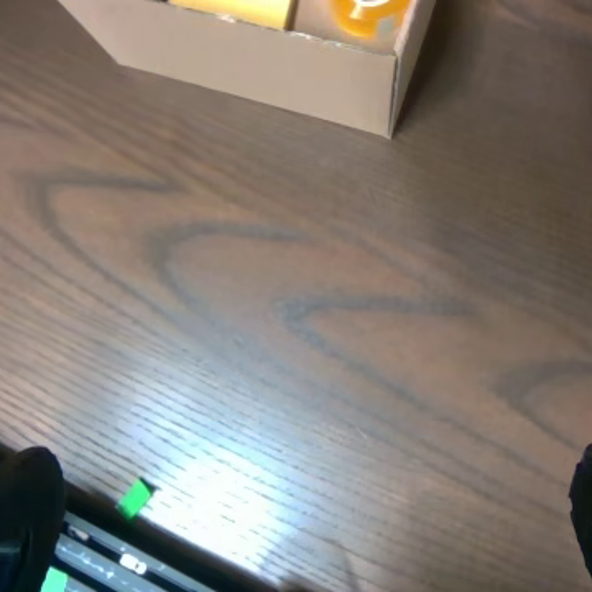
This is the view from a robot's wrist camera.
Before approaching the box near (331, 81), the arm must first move 0.4 inches right and 2.2 inches up.
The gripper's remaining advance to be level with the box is 8.9 inches.
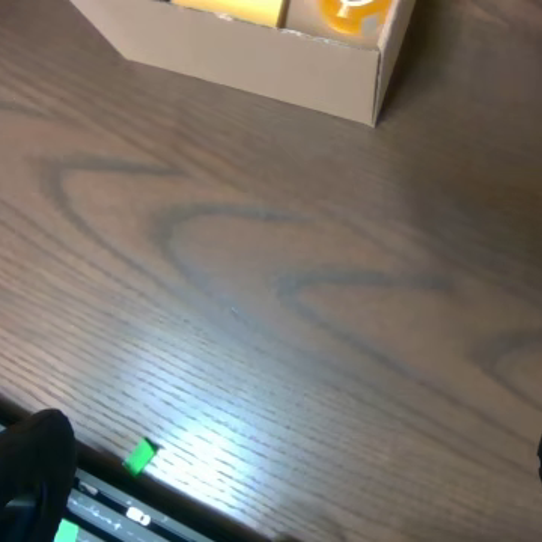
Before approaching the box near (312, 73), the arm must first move 0.2 inches right and 2.3 inches up.
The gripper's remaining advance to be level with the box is 9.0 inches.
